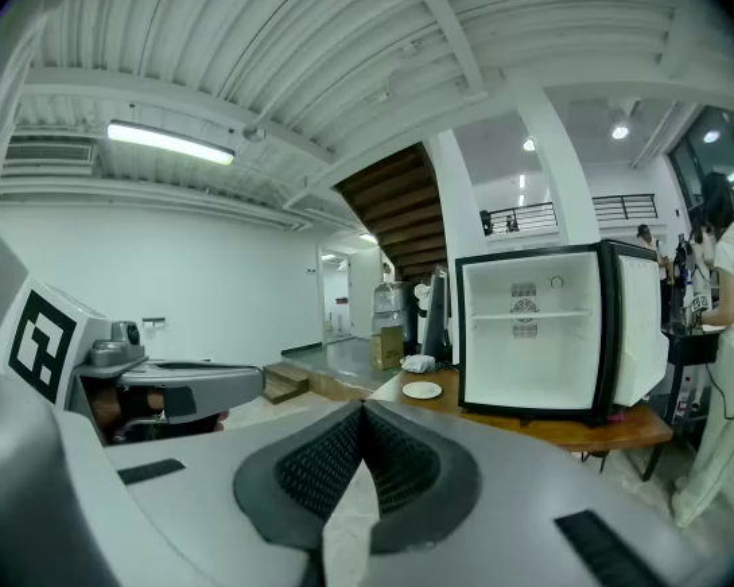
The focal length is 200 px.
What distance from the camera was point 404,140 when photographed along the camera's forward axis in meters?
2.553

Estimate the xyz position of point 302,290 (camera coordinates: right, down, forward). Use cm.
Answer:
(-179.9, -9.8, 547.1)

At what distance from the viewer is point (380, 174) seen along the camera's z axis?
343.9 centimetres

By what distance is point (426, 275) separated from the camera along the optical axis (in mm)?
5233

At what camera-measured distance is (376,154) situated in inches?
111.67

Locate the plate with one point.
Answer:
[422,389]

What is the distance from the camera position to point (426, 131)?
92.74 inches

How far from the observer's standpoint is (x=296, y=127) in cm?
247.1

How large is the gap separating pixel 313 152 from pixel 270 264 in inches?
115.44

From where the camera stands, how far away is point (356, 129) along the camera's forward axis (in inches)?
105.46

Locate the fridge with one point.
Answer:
(535,334)

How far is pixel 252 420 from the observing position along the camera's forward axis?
260.6 cm

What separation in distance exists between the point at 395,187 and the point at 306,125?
1877mm

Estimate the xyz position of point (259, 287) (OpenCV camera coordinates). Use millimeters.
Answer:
(-2594, -157, 4512)
